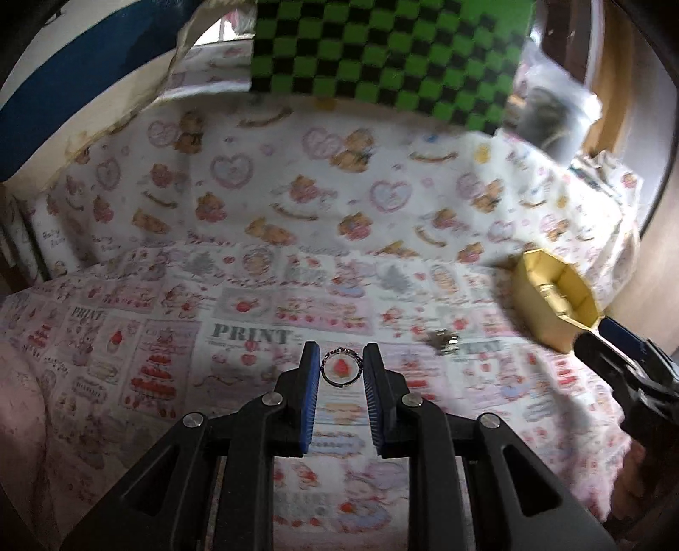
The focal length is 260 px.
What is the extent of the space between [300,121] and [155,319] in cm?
17.9

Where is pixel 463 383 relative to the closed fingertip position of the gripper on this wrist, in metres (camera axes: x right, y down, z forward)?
(0.091, 0.038, 0.032)

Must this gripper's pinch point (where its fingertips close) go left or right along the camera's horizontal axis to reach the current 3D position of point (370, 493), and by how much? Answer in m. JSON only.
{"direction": "right", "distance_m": 0.018}

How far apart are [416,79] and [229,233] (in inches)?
7.77

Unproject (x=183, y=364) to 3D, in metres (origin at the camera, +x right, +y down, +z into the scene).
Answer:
(-0.098, 0.052, 0.140)

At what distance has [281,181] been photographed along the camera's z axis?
0.190 metres

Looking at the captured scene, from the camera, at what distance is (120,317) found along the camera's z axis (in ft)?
0.511

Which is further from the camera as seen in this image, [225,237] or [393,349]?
[225,237]

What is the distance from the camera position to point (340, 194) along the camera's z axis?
203mm

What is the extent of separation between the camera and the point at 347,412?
139 millimetres

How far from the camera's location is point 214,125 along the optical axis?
150 mm

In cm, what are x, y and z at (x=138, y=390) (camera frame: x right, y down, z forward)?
(-12.9, 7.0, 12.1)

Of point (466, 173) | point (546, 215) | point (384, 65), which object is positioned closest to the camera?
point (384, 65)

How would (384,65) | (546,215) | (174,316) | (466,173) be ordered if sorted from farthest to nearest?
1. (546,215)
2. (466,173)
3. (174,316)
4. (384,65)

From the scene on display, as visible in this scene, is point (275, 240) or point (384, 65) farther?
point (275, 240)

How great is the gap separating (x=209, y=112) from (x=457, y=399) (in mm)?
269

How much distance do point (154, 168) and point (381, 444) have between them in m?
0.244

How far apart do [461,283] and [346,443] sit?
0.184 m

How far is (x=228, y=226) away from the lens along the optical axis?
217 millimetres

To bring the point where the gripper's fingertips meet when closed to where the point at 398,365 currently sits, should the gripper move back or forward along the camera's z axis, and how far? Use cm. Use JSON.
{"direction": "forward", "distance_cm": 3.7}

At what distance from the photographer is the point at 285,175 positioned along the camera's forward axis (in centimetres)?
18.7

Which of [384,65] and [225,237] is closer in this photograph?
[384,65]

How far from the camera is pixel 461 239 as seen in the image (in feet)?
0.784

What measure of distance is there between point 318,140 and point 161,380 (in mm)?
196

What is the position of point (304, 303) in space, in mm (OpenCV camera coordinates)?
(-24, 15, 189)

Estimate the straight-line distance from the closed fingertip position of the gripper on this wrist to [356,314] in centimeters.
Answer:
6.3

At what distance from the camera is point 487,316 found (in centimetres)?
21.0
